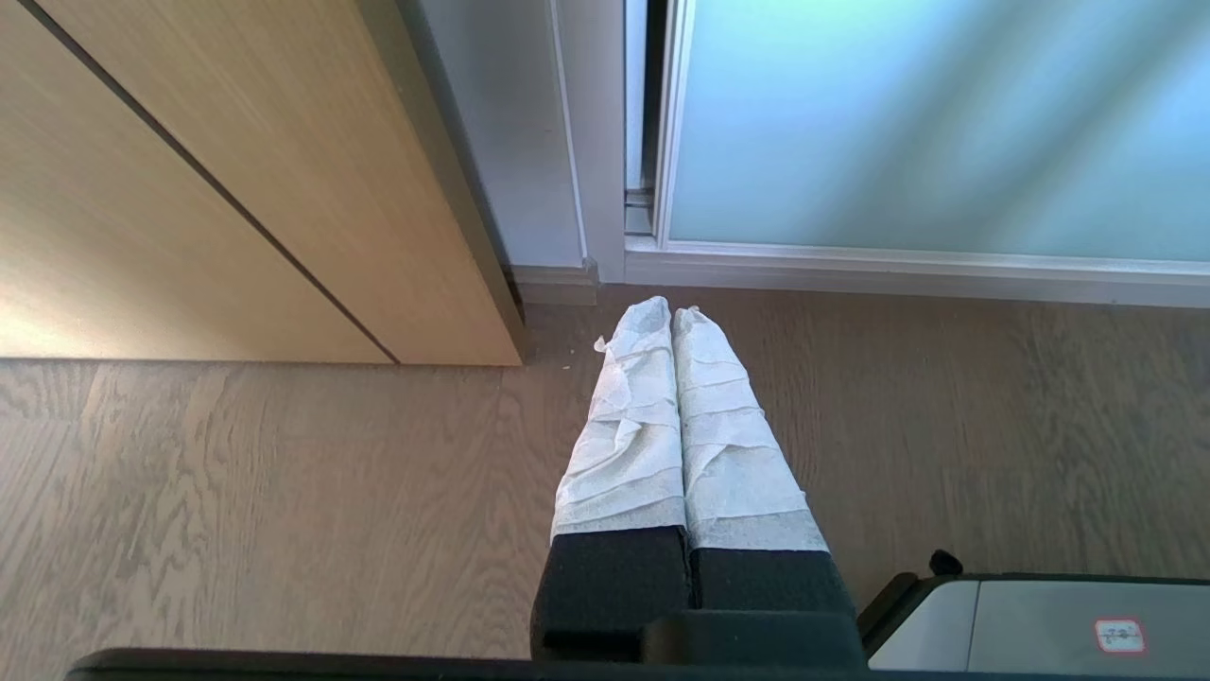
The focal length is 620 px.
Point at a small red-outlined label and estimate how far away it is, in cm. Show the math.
Position in the image: (1119, 632)
Edge pixels: (1096, 636), (1144, 636)
Size in the image = 1144 − 1096 = 48 px
Real size ≈ 3.3 cm
Depth = focal length × real size / size in the image = 620 × 3.3 / 48 = 42.6 cm
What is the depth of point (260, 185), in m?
0.426
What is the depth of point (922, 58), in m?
0.486
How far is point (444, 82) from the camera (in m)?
0.480
